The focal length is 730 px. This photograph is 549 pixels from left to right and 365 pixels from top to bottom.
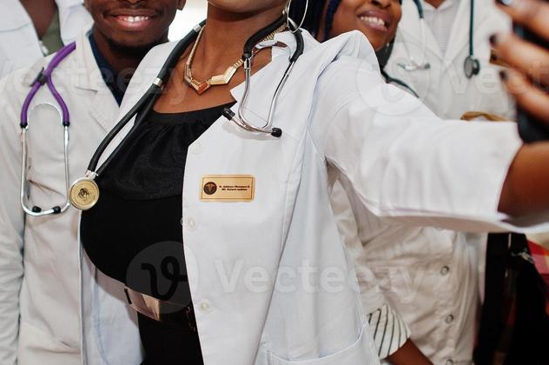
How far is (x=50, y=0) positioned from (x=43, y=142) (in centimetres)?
94

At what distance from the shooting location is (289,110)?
1020mm

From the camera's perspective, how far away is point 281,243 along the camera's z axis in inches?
40.0

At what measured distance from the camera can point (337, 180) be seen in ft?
3.63

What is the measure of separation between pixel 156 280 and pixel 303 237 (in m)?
0.25

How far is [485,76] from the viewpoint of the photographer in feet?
6.96

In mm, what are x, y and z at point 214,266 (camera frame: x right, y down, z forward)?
(-83, 114, 1020)

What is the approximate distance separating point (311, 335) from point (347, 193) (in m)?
0.24

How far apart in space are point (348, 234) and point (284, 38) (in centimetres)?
38

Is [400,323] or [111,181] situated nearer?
[111,181]

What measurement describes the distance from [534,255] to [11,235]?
0.97 meters

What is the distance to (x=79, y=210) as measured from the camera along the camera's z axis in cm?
121

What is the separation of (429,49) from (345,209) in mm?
815

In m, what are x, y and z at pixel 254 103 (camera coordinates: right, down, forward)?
(-0.03, -0.11, 1.05)

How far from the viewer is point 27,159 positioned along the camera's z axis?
1297 mm

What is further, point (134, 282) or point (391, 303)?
point (391, 303)

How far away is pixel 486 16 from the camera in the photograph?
2089mm

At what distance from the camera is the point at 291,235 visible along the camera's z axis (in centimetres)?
105

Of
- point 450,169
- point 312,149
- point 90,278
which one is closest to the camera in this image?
point 450,169

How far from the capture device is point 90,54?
4.43 feet

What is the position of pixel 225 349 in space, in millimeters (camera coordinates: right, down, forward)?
(-71, 231, 1049)

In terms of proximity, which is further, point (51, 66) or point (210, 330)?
point (51, 66)

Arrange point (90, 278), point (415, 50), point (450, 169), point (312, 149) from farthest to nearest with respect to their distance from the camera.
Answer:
point (415, 50)
point (90, 278)
point (312, 149)
point (450, 169)
